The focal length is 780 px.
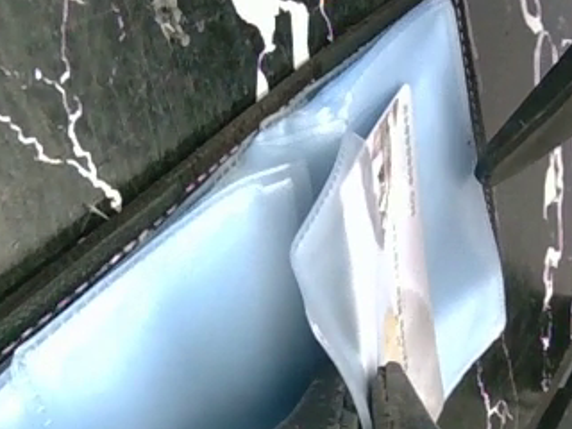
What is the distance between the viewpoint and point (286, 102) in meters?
0.139

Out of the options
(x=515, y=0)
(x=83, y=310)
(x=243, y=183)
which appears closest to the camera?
(x=83, y=310)

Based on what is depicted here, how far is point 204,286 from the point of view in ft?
0.391

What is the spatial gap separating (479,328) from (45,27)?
0.137m

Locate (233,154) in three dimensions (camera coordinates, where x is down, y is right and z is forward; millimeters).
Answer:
(-9, -8, 127)

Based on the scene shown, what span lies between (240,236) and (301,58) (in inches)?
1.55

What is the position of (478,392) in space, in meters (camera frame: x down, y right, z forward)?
(0.055, 0.060, 0.231)

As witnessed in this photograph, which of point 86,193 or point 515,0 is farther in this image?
point 515,0

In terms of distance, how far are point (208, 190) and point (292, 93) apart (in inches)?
1.12

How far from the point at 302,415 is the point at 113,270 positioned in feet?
0.107

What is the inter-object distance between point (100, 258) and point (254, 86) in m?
0.044

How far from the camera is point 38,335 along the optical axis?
0.324 ft

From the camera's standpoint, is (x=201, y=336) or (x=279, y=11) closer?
(x=201, y=336)

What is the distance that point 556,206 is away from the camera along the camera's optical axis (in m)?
0.284

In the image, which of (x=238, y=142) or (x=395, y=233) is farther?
(x=395, y=233)

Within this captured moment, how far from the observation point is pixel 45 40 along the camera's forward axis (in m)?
0.102

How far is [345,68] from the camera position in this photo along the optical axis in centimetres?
15.3

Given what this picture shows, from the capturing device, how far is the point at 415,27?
0.550ft

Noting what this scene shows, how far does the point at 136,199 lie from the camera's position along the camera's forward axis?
4.54 inches

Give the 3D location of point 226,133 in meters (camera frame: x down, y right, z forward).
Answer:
(-0.013, -0.009, 0.128)

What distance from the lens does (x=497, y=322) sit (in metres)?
0.211

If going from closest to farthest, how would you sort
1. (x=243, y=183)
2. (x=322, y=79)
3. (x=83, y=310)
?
(x=83, y=310) → (x=243, y=183) → (x=322, y=79)
